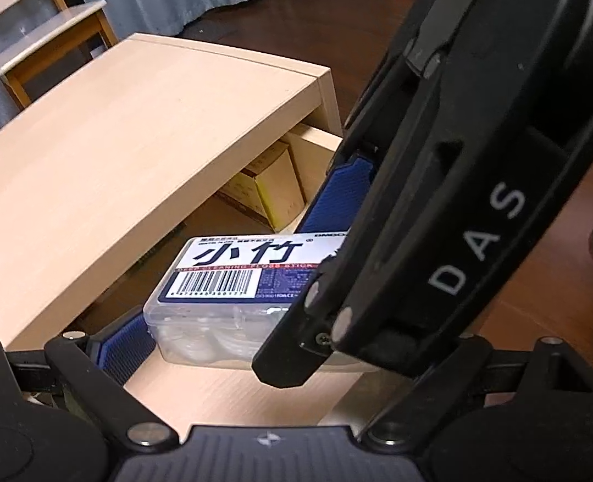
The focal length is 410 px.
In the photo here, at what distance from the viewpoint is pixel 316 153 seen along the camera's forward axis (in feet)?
0.995

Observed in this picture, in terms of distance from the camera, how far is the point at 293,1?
1627 mm

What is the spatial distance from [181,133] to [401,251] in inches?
9.10

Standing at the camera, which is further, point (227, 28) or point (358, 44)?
point (227, 28)

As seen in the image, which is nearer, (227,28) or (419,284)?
(419,284)

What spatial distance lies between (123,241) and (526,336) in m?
0.608

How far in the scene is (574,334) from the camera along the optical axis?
1.804 ft

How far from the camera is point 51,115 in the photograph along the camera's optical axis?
352mm

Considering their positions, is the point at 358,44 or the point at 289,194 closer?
the point at 289,194

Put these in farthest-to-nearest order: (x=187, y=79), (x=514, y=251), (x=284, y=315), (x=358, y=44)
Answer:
(x=358, y=44) → (x=187, y=79) → (x=284, y=315) → (x=514, y=251)

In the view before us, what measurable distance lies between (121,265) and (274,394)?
0.134 meters

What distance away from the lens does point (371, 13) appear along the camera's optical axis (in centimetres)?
138.9

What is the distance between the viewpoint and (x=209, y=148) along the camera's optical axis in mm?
246

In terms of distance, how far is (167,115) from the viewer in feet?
0.931

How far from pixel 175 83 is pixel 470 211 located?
0.317 m

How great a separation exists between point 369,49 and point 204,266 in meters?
1.275

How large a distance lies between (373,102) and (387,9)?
1.544 m

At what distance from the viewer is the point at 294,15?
151.8 centimetres

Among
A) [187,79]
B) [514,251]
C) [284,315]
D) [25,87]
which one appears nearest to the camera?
[514,251]

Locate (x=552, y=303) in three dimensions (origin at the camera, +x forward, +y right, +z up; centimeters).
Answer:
(59.3, 43.5, -11.1)

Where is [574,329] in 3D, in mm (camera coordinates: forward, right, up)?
(555, 462, -152)

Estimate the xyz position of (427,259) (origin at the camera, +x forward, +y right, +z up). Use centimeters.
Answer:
(6.4, 2.1, -0.3)

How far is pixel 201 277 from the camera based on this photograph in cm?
13.1
